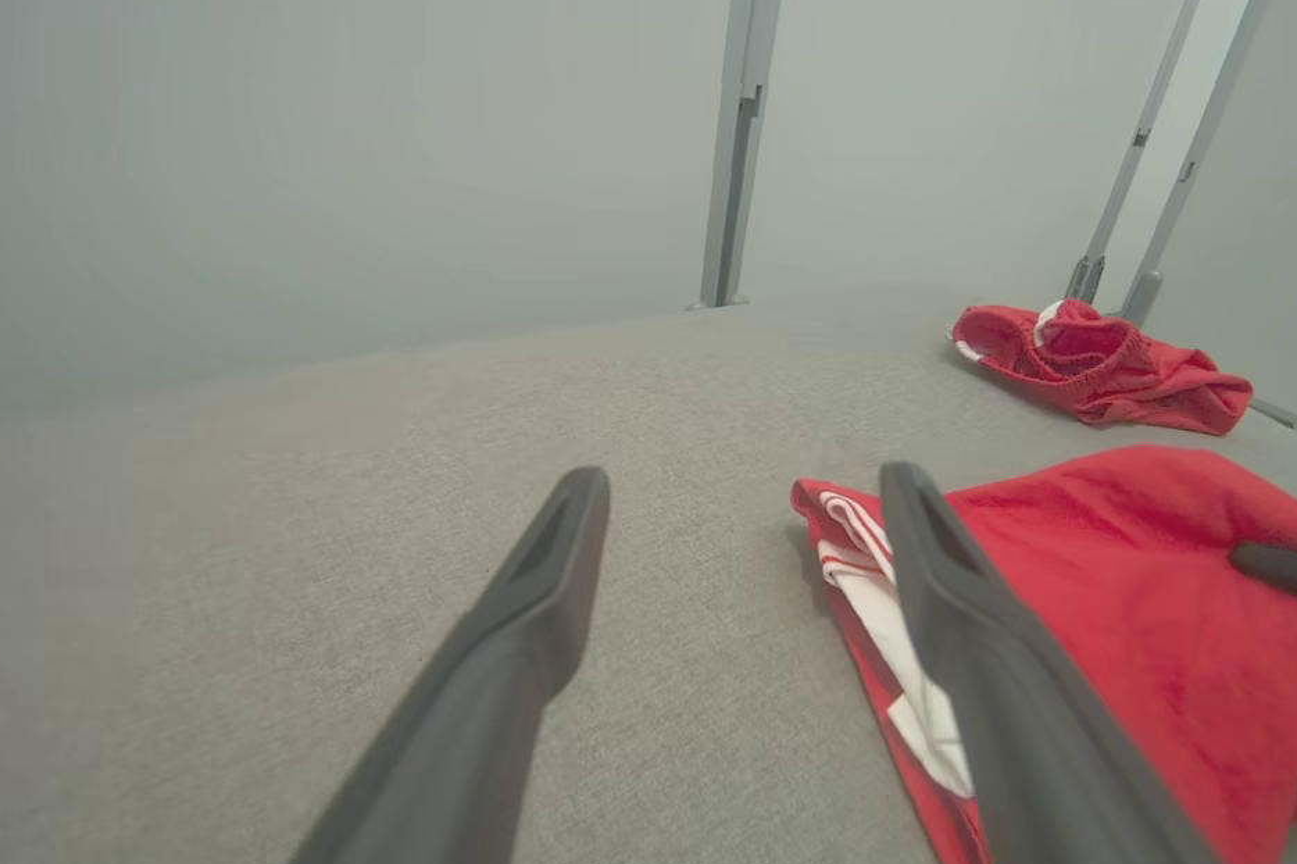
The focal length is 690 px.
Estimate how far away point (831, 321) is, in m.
0.528
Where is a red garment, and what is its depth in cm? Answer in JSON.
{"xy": [1104, 372], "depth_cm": 42.5}
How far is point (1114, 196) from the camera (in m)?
1.264
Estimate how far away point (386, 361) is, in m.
0.392
